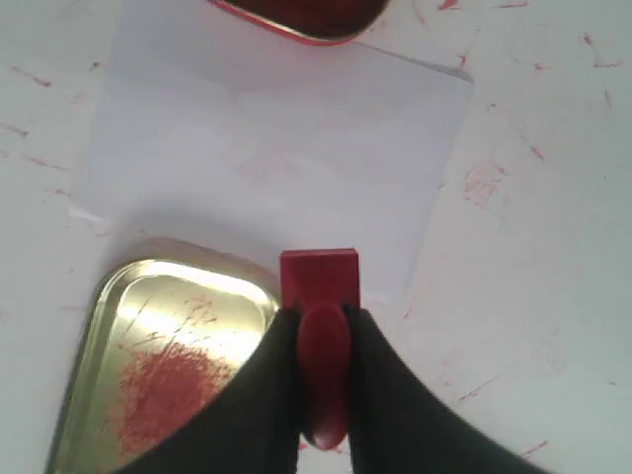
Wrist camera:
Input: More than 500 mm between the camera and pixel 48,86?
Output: no
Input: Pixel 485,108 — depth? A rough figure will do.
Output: roughly 217 mm
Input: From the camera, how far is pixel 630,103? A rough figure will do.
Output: roughly 223 mm
